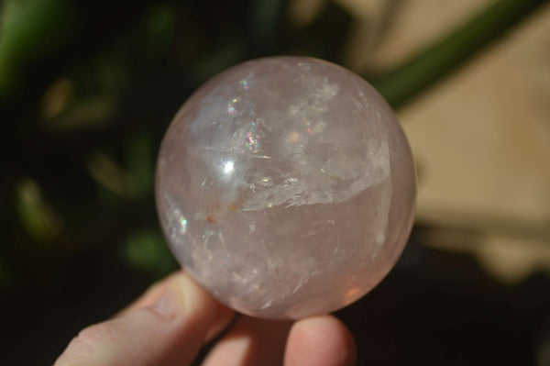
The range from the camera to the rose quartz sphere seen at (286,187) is 6.6 inches.
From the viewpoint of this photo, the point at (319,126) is 6.7 inches away.
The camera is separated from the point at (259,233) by 6.7 inches.
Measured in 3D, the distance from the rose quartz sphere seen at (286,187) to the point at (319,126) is 0.6 inches.
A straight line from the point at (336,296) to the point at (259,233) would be 1.0 inches long.
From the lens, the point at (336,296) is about 7.0 inches away.
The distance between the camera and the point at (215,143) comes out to 6.8 inches.
